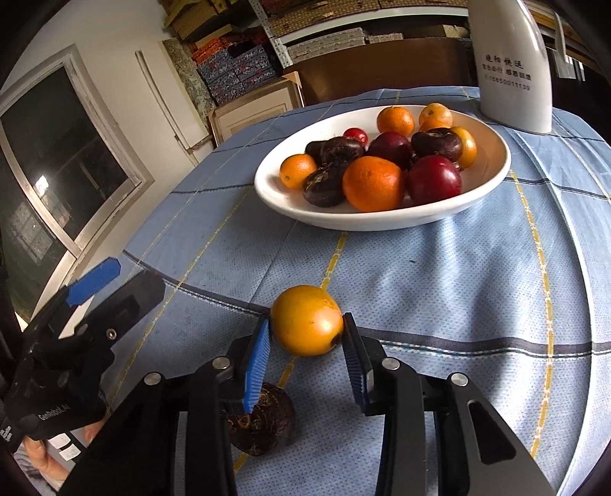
Which side should I shove the white plate near 493,161 from, right or left, so it slides out of the frame across the closer side edge?
Answer: left
Which side of centre, left or right, is the only one the part of the white plate near 493,161 is absent from?
Answer: left
